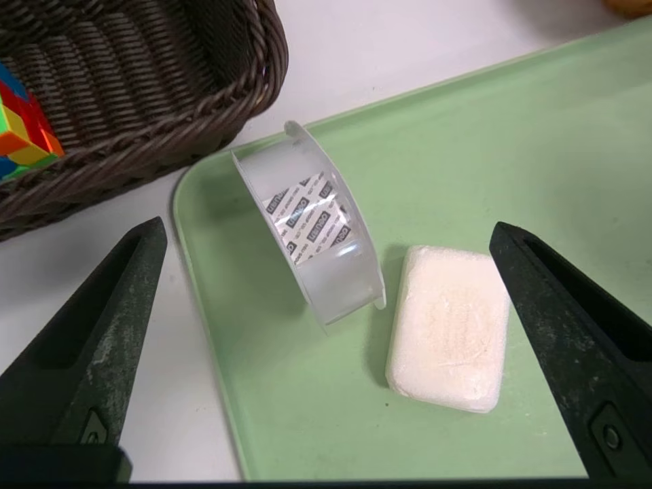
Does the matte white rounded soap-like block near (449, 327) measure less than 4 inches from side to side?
Yes.

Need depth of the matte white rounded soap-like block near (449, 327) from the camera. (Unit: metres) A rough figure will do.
0.24

